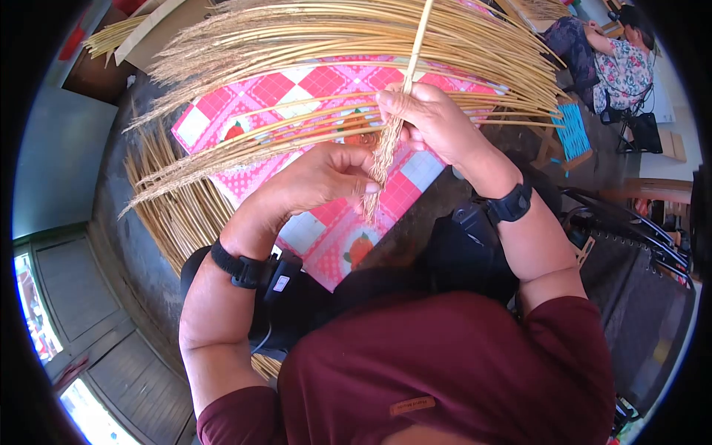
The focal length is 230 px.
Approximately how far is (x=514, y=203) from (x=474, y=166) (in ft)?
0.207

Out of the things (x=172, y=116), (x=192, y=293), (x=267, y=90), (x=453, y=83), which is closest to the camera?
(x=192, y=293)

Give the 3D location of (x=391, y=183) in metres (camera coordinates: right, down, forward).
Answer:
(0.049, -0.063, 0.367)

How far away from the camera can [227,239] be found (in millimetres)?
209

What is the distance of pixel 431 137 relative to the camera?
19.1cm

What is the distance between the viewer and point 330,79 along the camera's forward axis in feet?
1.112

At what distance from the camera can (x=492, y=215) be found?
0.230 metres

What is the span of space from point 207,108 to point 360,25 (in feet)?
1.051

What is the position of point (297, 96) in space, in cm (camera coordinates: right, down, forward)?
(-10.8, -21.3, 33.5)

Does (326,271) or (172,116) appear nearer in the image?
(326,271)

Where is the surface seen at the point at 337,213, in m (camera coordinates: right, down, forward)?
(-0.039, -0.014, 0.363)

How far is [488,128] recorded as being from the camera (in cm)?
70.0

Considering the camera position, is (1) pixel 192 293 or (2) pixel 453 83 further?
(2) pixel 453 83

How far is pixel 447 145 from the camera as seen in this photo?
0.617 ft

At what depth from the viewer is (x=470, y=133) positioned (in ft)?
0.591

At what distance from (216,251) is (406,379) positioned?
23.0 centimetres

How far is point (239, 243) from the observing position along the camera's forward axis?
8.26 inches

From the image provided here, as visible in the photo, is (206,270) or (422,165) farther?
(422,165)

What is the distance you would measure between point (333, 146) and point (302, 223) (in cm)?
17.1

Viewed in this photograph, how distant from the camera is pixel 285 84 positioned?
329 mm

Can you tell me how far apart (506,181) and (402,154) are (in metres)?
0.201

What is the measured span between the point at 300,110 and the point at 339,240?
226 millimetres

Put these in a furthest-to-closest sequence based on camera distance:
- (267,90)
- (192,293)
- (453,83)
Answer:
(453,83)
(267,90)
(192,293)
